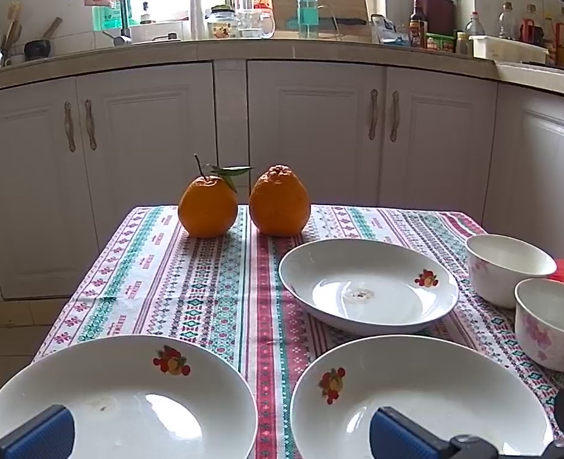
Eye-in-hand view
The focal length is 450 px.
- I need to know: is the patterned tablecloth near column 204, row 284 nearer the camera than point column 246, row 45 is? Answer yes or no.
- yes
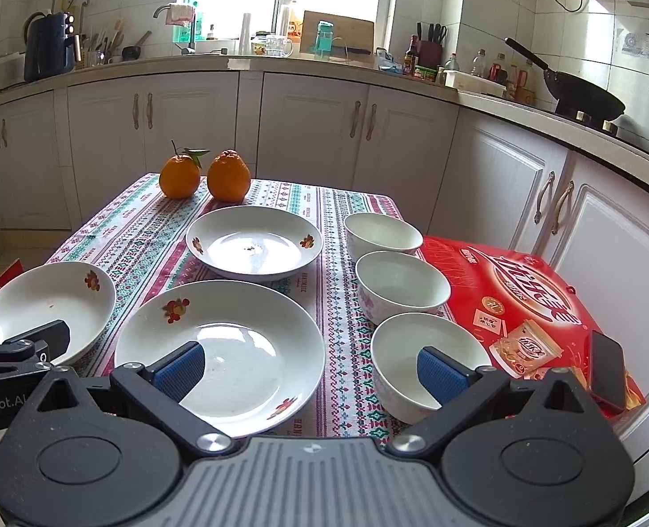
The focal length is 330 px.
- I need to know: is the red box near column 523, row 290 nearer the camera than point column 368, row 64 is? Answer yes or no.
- yes
